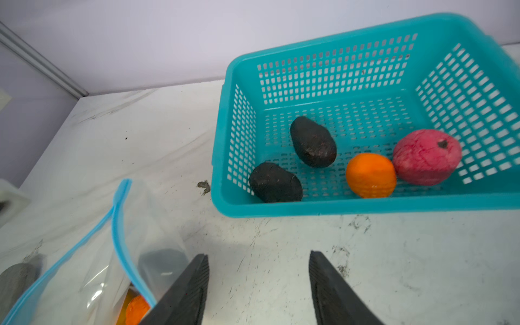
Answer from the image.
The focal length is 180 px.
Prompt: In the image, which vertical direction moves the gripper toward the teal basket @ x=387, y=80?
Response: up

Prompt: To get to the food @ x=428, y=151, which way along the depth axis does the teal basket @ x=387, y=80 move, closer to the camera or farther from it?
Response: closer

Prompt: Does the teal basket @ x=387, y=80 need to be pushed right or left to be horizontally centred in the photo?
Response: left

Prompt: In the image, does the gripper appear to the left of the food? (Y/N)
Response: Y

